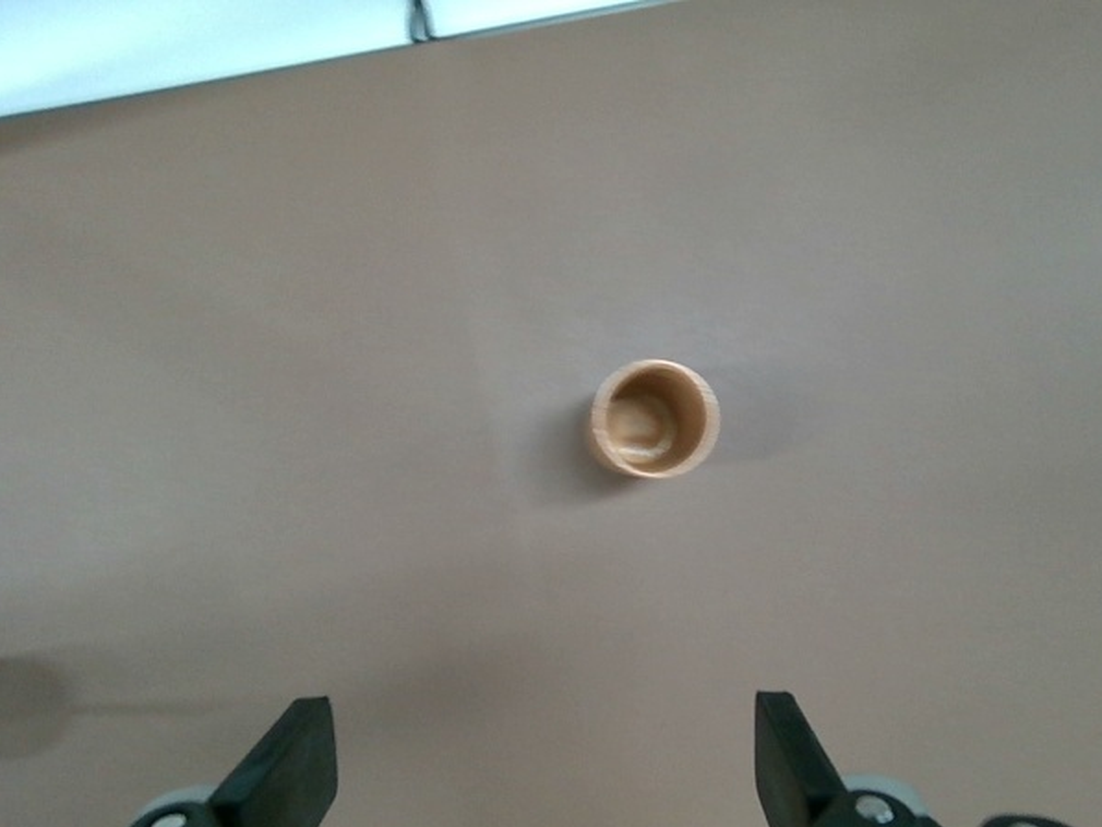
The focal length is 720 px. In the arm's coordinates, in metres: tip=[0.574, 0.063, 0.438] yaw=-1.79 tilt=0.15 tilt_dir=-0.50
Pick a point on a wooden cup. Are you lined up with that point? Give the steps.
Wooden cup: at (654, 419)
Going straight down, the gripper lands at: (554, 530)
Error right in the image ≈ 0.083 m
Error up in the image ≈ 0.092 m
Image right, in the arm's axes = (cos(yaw), sin(yaw)) = (cos(-1.79), sin(-1.79)) = (-0.217, -0.976)
Image up, in the arm's axes = (-sin(yaw), cos(yaw)) = (0.976, -0.217)
Move = error right * image right + error up * image up = 0.083 * (-0.217, -0.976) + 0.092 * (0.976, -0.217) = (0.072, -0.101) m
Target = tip + move = (0.574, 0.063) + (0.072, -0.101) = (0.646, -0.038) m
Distance to move = sqrt(0.072^2 + (-0.101)^2) = 0.124 m
Lined up (within 0.02 m)? 0.124 >= 0.02, so no
